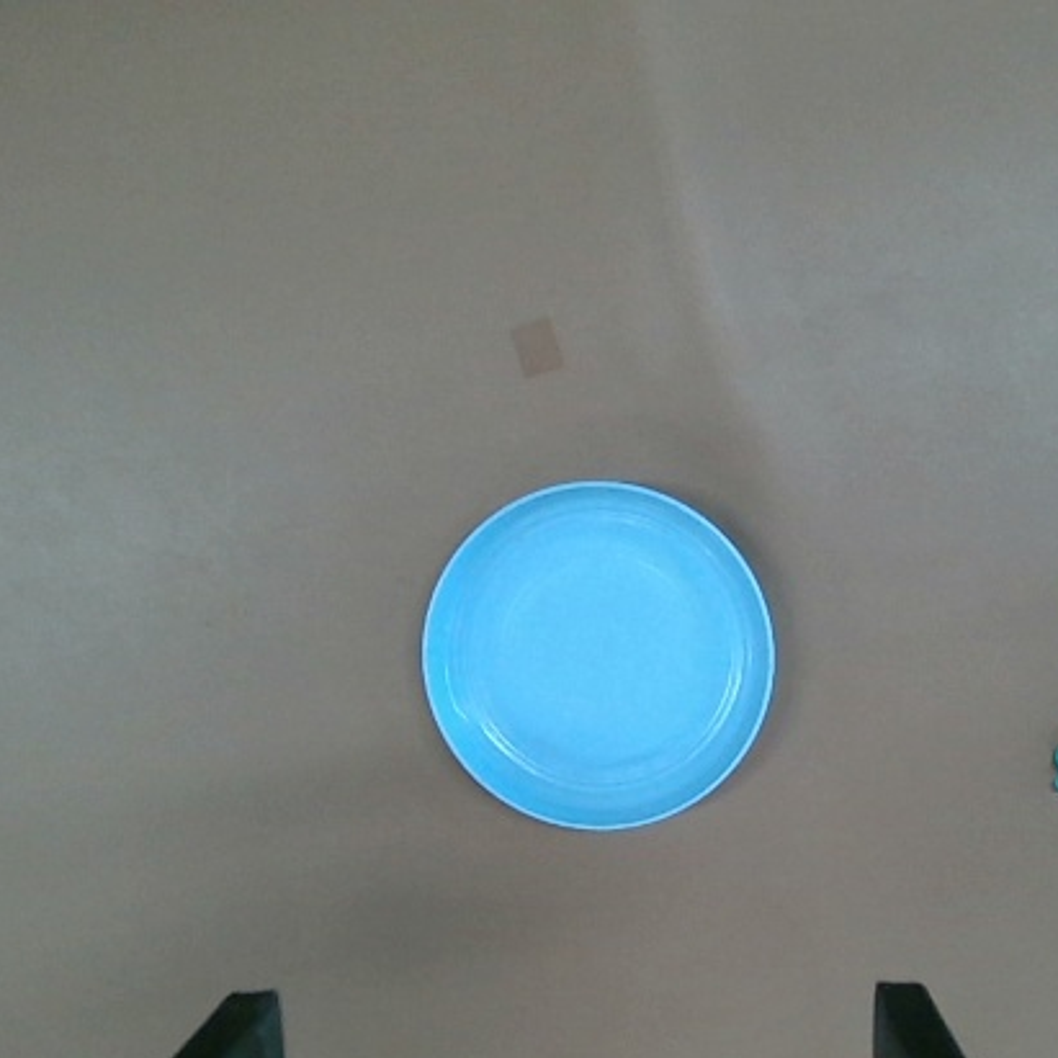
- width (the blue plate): 199mm
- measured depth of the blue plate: 578mm
